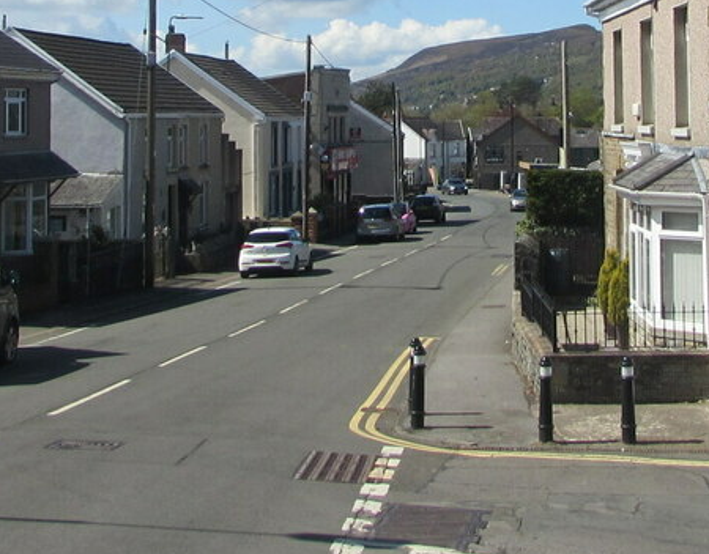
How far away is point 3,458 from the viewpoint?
12.8 meters

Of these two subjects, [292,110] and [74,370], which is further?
[292,110]

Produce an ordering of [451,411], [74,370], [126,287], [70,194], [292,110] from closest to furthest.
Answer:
[451,411] → [74,370] → [126,287] → [70,194] → [292,110]

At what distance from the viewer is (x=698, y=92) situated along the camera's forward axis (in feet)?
60.2

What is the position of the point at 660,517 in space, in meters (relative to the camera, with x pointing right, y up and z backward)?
(2.46, -1.92, -10.99)

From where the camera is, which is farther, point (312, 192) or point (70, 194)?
point (312, 192)

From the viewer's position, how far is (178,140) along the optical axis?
163 feet

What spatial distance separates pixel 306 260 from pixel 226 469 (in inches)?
1228

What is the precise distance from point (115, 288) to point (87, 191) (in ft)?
28.6

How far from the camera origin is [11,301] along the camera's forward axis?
69.7 ft

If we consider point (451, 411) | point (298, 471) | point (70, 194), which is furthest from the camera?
point (70, 194)

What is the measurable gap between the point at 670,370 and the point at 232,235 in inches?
1309

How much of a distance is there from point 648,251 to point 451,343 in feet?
16.8

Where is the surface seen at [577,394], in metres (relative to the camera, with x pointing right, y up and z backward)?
(2.79, -1.46, -17.01)

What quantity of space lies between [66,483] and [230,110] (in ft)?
167

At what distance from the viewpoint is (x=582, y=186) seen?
35326 millimetres

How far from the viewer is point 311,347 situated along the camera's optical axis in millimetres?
23180

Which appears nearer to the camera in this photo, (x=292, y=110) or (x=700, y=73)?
(x=700, y=73)

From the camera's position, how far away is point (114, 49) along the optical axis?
5173cm

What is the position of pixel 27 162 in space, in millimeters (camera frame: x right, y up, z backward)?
(-8746, 3050, -35216)

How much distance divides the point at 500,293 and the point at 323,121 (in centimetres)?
4680

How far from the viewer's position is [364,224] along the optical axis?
58.9 m

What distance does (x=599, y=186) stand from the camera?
116 feet
